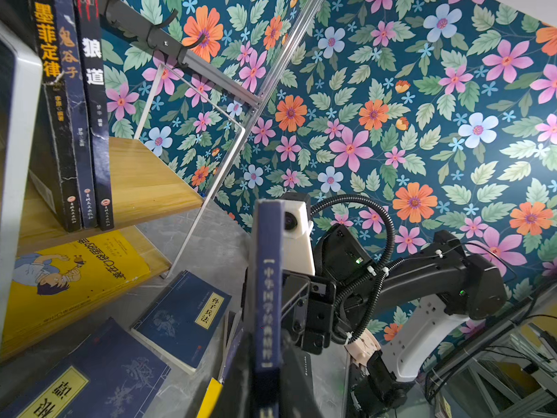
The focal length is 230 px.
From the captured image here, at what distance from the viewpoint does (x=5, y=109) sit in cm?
14.4

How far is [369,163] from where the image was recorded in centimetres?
79.8

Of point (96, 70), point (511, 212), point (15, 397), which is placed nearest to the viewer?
point (96, 70)

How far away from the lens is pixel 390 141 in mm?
768

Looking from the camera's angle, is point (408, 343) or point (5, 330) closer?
point (5, 330)

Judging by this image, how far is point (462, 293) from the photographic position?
1.297ft

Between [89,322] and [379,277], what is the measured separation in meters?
0.455

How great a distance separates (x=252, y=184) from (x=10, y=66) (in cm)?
82.5

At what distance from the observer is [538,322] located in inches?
26.34

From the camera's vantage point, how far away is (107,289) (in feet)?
1.213

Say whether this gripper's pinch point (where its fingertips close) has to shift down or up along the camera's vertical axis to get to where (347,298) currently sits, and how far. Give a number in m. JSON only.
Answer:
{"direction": "down", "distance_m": 0.067}

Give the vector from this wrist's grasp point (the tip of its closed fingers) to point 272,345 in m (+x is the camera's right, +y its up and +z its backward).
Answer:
(0.004, 0.013, 0.022)

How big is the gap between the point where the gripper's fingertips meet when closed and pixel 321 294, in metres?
0.170

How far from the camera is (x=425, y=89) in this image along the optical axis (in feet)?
2.352

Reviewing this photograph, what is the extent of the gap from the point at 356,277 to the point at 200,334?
1.048 feet

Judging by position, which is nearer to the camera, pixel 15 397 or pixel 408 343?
pixel 15 397

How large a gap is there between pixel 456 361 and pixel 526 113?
687 mm

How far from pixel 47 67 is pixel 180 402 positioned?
0.429 meters

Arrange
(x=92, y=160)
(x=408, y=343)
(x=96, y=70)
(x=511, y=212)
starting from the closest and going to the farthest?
1. (x=96, y=70)
2. (x=92, y=160)
3. (x=408, y=343)
4. (x=511, y=212)

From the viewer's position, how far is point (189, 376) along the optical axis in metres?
0.393

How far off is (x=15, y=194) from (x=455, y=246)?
0.528 meters

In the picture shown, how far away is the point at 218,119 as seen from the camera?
0.773 metres

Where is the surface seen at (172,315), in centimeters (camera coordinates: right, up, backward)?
(-21.1, -19.6, -44.7)

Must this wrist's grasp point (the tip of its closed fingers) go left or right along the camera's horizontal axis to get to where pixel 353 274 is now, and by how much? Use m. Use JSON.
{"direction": "right", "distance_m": 0.105}

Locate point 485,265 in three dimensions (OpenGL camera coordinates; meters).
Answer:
(0.307, -0.079, -0.364)

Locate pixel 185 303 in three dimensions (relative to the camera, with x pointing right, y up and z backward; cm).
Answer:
(-19.9, -18.9, -48.4)
